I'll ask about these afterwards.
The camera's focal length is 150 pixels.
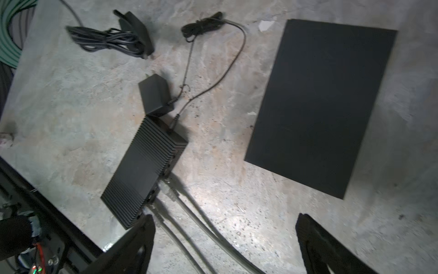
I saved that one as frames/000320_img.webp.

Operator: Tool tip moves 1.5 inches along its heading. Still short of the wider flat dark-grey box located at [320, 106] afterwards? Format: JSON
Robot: {"result": true}
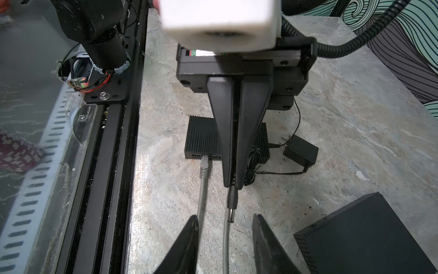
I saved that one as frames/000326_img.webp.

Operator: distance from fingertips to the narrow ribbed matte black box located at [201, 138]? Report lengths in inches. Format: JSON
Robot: {"result_in": 6.8}
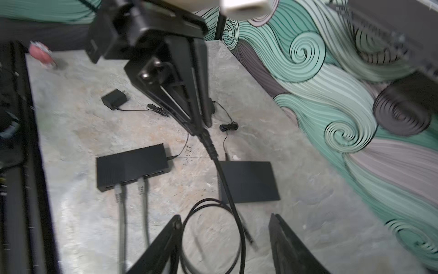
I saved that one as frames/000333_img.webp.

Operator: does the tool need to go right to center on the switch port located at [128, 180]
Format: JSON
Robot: {"result": false}
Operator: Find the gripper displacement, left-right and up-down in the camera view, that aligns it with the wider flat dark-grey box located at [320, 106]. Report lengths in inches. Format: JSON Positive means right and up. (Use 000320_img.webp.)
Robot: {"right_in": 3.9, "up_in": 1.6}
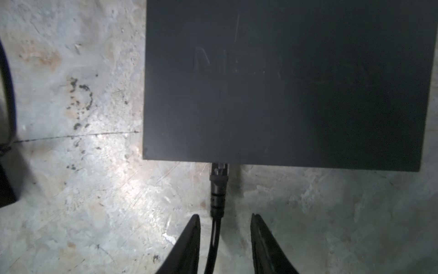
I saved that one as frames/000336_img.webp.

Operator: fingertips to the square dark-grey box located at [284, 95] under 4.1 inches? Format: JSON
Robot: {"result": true}
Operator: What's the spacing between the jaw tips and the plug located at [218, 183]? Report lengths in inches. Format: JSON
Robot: {"result_in": 1.0}
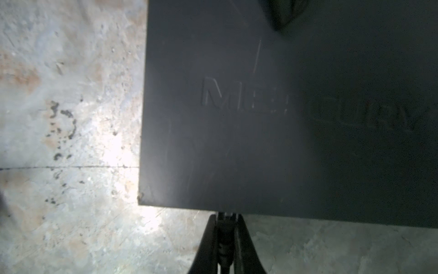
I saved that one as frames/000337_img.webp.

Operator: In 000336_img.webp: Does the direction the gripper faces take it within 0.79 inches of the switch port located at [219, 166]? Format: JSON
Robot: {"result": false}
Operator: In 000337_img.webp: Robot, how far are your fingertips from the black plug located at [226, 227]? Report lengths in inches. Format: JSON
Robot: {"result_in": 0.6}
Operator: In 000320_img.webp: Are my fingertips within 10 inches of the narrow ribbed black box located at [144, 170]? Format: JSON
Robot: {"result": true}
